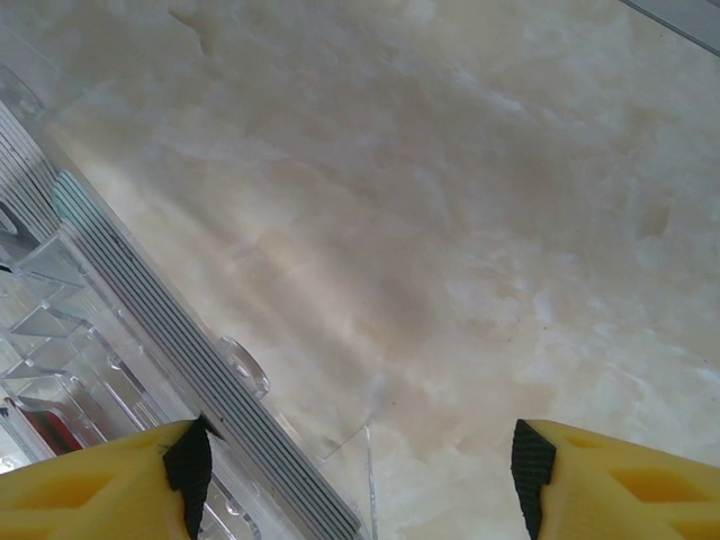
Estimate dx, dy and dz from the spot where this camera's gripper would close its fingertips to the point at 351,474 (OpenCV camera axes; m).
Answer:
(-0.004, 0.051, 0.097)

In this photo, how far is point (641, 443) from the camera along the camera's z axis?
0.626 ft

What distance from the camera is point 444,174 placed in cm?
19.8

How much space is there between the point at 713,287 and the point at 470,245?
4.34 inches

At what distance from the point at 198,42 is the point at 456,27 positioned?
4.68 inches

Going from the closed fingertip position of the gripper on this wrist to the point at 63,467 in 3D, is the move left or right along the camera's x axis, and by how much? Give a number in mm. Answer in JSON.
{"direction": "left", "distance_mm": 48}

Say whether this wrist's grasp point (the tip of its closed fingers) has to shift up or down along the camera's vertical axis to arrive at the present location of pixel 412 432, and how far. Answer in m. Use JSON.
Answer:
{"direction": "down", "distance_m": 0.033}

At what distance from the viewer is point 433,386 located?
0.192 m

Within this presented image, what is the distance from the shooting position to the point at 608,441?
0.254 feet

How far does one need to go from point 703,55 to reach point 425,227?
15.2 cm

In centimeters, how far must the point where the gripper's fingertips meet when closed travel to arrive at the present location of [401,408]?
10.3

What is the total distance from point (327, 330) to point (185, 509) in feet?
0.379

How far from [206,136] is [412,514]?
190 mm

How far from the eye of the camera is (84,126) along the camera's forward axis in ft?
0.654

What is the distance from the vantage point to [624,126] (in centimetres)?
20.0

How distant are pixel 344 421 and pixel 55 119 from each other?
7.42 inches

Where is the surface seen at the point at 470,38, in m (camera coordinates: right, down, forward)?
(0.051, -0.109, 0.202)

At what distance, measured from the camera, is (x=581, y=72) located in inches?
7.93

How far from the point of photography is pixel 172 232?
19.6cm

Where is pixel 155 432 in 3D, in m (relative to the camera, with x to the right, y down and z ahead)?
(-0.039, 0.030, 0.083)

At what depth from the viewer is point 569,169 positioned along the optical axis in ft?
0.651

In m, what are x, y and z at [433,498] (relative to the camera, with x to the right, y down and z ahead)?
(0.032, 0.096, 0.189)
